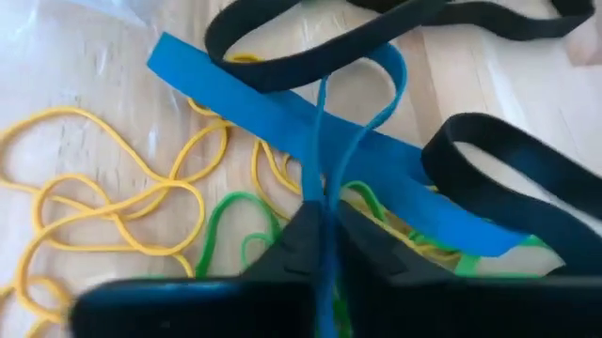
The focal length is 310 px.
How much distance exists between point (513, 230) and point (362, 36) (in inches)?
3.38

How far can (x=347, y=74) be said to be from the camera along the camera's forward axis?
0.146 metres

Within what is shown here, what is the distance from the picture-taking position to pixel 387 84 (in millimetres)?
146

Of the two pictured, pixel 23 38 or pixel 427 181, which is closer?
pixel 427 181

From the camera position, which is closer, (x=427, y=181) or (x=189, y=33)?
(x=427, y=181)

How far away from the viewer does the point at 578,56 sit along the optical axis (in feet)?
0.516

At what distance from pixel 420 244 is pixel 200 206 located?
0.086 m

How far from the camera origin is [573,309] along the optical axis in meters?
0.036

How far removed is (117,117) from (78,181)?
31 millimetres

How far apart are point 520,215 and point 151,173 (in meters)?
0.138

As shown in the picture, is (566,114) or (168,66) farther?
(566,114)

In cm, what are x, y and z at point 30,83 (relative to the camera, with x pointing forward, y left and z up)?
(13.6, 12.1, 3.8)

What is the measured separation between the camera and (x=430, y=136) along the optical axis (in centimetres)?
13.9

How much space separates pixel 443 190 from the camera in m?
0.111

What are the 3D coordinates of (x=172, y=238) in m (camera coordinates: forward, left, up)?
(0.119, 0.050, -0.027)

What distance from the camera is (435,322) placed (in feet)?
0.141

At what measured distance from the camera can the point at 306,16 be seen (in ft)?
0.510
